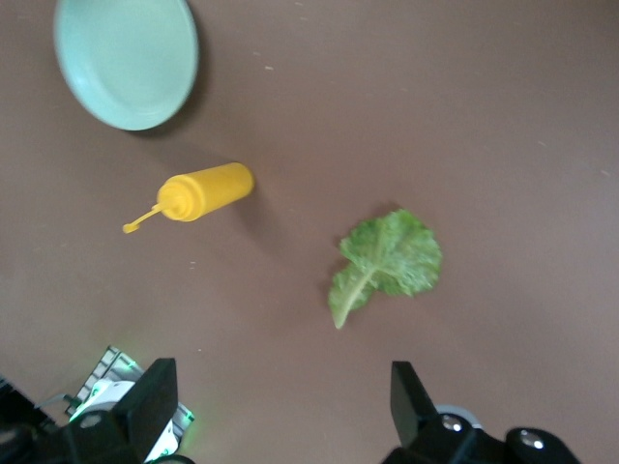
Query: Relative to the gripper in the camera image, which side does the leaf occupy, left or right?
Result: Right.
Query: Suppose a hand presses on the camera-view right side of the yellow squeeze bottle at pixel (190, 195) and shoves it sideways; will the yellow squeeze bottle at pixel (190, 195) go away from the gripper or toward the gripper?
Result: Away from the gripper.
Query: Shifting the leaf which way, left or right in the camera view, would widen the horizontal gap between it and the yellow squeeze bottle at pixel (190, 195)?
Result: Right.
